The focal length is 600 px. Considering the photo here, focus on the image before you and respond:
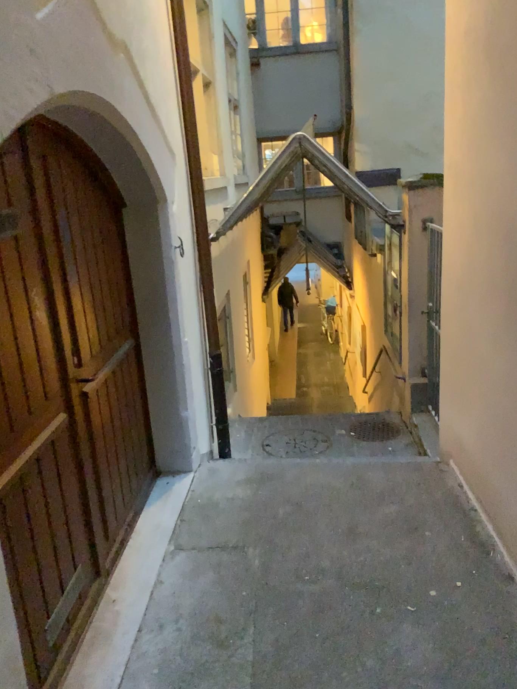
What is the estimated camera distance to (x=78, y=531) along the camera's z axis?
102 inches

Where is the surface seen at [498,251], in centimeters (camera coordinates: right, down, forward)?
(111, -43, 279)

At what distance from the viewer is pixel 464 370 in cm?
344

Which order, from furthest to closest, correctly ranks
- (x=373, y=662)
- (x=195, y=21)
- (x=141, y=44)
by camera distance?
(x=195, y=21) > (x=141, y=44) > (x=373, y=662)

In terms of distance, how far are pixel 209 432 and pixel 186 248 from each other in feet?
4.30

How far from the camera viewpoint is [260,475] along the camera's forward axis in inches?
159

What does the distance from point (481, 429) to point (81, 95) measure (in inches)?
98.1

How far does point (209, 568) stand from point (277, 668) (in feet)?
2.37

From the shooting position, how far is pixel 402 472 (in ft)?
12.9

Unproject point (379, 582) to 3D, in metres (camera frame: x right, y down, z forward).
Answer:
(0.56, 1.11, 2.80)

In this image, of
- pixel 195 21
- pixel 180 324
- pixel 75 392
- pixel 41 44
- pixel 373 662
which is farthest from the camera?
pixel 195 21

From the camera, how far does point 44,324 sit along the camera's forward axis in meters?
2.33

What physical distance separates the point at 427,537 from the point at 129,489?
1.68 meters

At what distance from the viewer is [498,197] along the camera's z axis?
2.75m

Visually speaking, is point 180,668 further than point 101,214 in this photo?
No

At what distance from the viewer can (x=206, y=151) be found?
475cm

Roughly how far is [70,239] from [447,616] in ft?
7.61

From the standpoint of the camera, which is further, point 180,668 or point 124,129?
point 124,129

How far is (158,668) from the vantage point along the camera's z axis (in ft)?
7.77

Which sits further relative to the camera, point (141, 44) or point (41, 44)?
point (141, 44)

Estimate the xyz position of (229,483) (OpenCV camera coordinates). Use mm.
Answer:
(-191, 906, 3917)

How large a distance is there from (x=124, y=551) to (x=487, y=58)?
3000 mm

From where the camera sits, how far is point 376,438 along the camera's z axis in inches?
180
